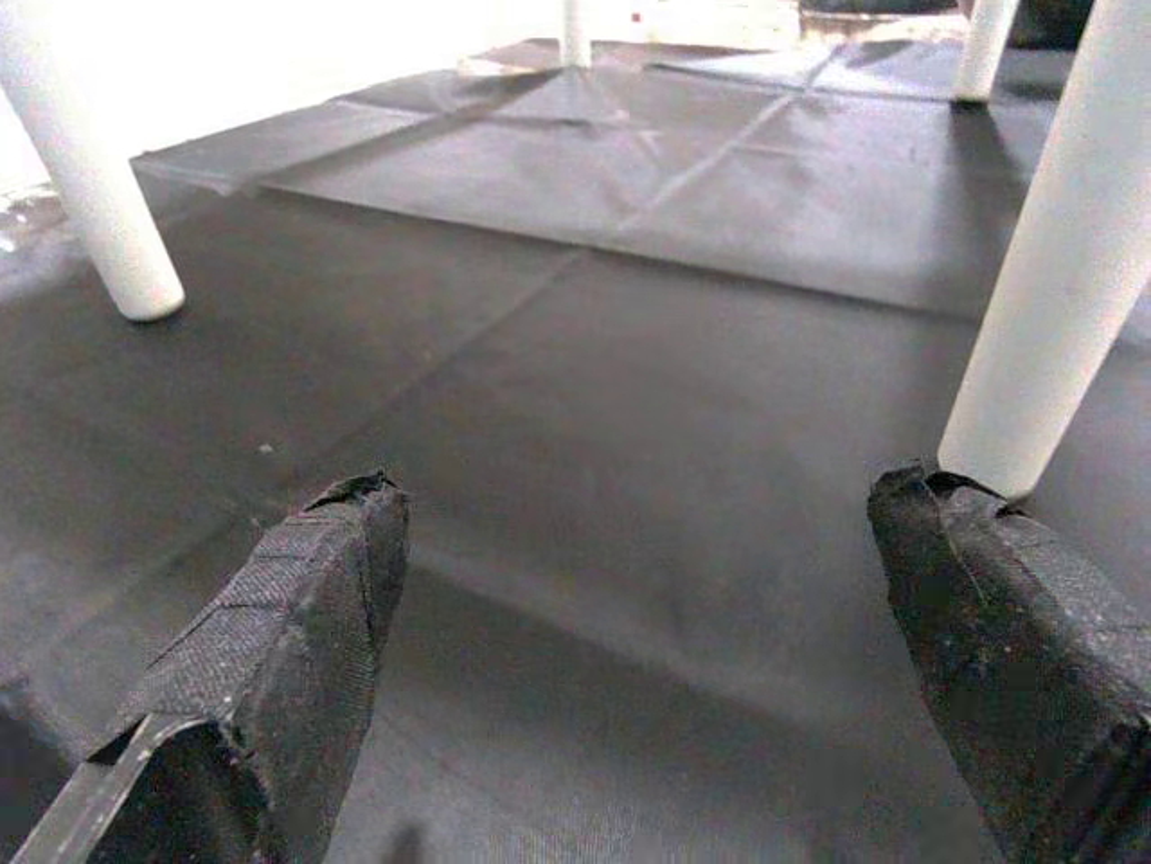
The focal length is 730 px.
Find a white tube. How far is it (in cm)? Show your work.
Position in the image: (101, 197)
Endpoints: (51, 174), (112, 143)
Span in the image = sqrt((112 - 51)^2 + (174 - 143)^2) = 68 px
Real span ≈ 2.7 cm
Distance from the camera = focal length * real span / span in the image = 730 * 2.7 / 68 = 29.0 cm
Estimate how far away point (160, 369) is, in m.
0.308
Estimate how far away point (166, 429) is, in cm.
27.4
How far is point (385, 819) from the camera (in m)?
0.152
